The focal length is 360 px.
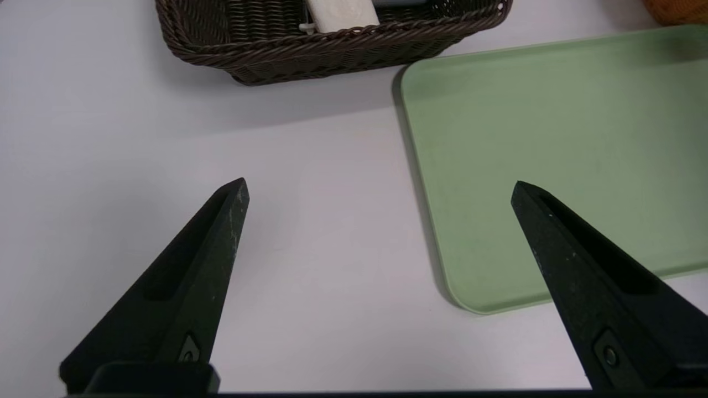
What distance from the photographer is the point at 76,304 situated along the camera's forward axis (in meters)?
0.324

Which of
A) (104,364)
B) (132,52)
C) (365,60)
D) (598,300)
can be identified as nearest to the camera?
(104,364)

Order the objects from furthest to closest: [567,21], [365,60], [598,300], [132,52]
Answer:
[567,21]
[132,52]
[365,60]
[598,300]

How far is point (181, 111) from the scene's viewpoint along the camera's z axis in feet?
1.233

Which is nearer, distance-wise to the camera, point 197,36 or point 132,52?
point 197,36

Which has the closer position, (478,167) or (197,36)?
(197,36)

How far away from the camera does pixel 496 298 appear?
0.337 meters

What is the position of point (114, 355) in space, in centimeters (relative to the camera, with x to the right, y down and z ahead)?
(-4.2, 2.7, 6.2)

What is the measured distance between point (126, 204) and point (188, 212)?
0.062 metres

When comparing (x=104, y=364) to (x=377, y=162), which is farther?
(x=377, y=162)

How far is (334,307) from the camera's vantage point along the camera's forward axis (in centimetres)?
33.1

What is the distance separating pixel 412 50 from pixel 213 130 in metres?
0.221

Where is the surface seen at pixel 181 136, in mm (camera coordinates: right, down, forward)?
(-179, -67, 369)

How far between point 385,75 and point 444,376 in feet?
1.019

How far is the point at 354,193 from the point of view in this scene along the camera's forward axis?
14.17 inches

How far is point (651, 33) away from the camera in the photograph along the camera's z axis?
41.7 cm

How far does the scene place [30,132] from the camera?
14.32 inches

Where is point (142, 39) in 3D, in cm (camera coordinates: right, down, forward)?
(-23.7, -18.2, 39.7)

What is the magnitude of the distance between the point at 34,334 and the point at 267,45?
32.8 centimetres

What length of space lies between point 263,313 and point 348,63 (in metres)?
0.260

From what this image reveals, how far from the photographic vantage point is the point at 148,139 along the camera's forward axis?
14.43 inches

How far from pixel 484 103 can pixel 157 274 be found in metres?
0.382

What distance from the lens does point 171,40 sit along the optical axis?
281 millimetres
